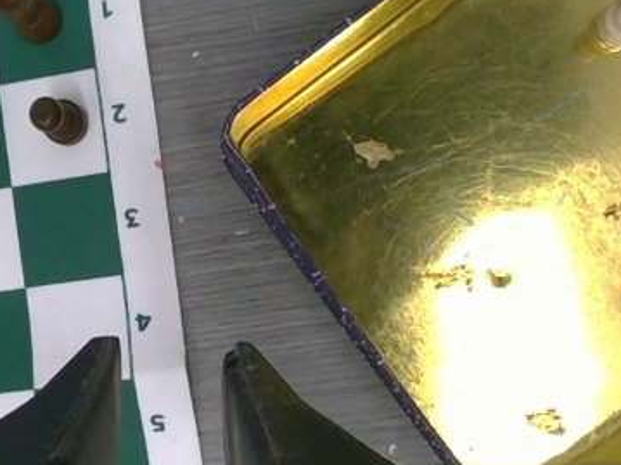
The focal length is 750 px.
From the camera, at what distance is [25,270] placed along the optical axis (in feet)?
0.843

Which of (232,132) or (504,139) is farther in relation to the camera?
(504,139)

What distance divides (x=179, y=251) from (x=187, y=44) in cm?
7.2

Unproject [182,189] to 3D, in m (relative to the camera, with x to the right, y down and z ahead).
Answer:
(-0.045, -0.015, 0.260)

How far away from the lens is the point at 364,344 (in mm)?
209

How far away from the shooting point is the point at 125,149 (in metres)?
0.258

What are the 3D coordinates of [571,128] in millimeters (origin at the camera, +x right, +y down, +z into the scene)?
(82, -33, 260)

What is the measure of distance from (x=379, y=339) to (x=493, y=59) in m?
0.099

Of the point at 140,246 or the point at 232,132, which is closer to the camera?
the point at 232,132

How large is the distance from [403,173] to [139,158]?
90 mm

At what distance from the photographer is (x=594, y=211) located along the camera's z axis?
0.260 m

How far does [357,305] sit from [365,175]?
0.044 metres

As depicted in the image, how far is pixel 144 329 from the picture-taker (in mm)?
258

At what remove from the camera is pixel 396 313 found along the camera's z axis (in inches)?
10.16

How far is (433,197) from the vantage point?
10.18 inches

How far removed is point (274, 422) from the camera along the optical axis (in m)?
0.097

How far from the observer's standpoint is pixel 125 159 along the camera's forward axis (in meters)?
0.258

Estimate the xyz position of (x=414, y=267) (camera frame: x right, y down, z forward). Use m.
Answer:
(0.033, 0.012, 0.258)

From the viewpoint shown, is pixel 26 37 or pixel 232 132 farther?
pixel 26 37

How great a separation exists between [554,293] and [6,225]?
0.189 m

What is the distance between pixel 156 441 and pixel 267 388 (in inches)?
6.41
